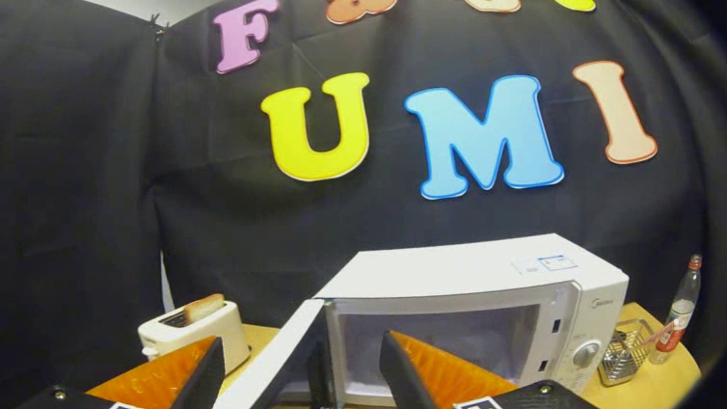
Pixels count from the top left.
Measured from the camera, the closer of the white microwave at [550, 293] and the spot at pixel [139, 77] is the white microwave at [550, 293].
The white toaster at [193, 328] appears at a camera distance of 45 cm.
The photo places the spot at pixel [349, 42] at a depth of 80 cm.
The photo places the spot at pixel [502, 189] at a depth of 69 cm.
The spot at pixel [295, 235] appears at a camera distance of 81 cm.
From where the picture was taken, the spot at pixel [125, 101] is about 76 cm away.
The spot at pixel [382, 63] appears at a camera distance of 77 cm.
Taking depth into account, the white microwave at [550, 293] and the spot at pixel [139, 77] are 126 cm apart.
